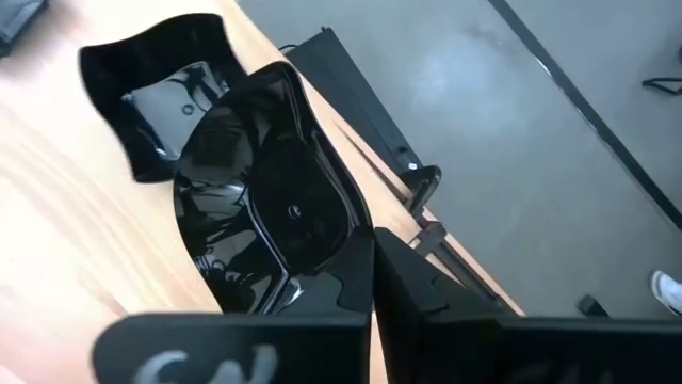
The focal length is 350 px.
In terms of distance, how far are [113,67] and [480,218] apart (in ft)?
4.763

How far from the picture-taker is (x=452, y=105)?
1.445m

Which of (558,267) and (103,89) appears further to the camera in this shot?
(558,267)

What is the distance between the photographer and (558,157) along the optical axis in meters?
1.582

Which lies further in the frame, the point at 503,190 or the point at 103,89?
the point at 503,190

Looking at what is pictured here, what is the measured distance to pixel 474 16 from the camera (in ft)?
4.906

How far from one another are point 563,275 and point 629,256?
1.339 feet

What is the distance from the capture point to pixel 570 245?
5.127 ft

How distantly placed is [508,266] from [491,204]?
0.905ft

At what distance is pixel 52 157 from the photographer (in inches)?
9.31

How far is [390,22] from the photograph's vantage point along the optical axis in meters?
1.378

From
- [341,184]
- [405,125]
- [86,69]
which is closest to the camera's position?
[341,184]

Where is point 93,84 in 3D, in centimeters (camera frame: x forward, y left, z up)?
(20.8, 15.0, 6.6)

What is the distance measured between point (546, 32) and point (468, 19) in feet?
1.395

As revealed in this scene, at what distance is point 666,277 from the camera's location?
5.326ft

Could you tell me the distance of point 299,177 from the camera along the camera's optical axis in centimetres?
12.4

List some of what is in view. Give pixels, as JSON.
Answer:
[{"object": "wavy plate", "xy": [266, 208]}]

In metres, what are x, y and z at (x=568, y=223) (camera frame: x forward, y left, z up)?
(1.569, -1.040, -0.135)
